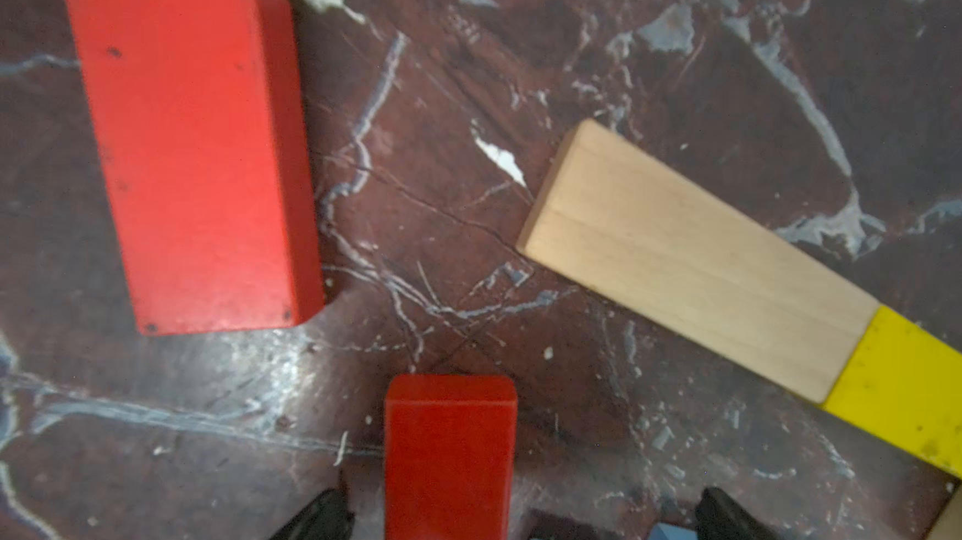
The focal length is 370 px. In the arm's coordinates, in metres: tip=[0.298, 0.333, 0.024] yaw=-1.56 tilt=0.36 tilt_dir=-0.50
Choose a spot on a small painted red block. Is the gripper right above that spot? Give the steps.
Small painted red block: pixel (449, 415)
Going straight down, the gripper lands at: (514, 478)
Error right in the picture ~ -0.018 m
Error up in the picture ~ 0.027 m
Picture right, in the arm's axes = (cos(yaw), sin(yaw)) = (cos(-1.56), sin(-1.56)) = (0.011, -1.000)
Picture up, in the arm's axes = (-sin(yaw), cos(yaw)) = (1.000, 0.011)
Move = error right * picture right + error up * picture up = -0.018 * (0.011, -1.000) + 0.027 * (1.000, 0.011) = (0.027, 0.018) m
Goal = tip + move = (0.298, 0.333) + (0.027, 0.018) = (0.325, 0.351) m
Distance to move = sqrt(0.027**2 + 0.018**2) = 0.032 m
Lined up (within 0.02 m)? 0.032 >= 0.02, so no
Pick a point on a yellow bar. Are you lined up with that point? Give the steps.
Yellow bar: pixel (911, 389)
Going straight down, the gripper lands at: (514, 478)
Error right in the picture ~ 0.108 m
Error up in the picture ~ 0.025 m
Picture right, in the arm's axes = (cos(yaw), sin(yaw)) = (cos(-1.56), sin(-1.56)) = (0.011, -1.000)
Picture up, in the arm's axes = (-sin(yaw), cos(yaw)) = (1.000, 0.011)
Move = error right * picture right + error up * picture up = 0.108 * (0.011, -1.000) + 0.025 * (1.000, 0.011) = (0.026, -0.108) m
Goal = tip + move = (0.298, 0.333) + (0.026, -0.108) = (0.324, 0.225) m
Distance to move = sqrt(0.026**2 + (-0.108)**2) = 0.111 m
Lined up (within 0.02 m)? 0.111 >= 0.02, so no
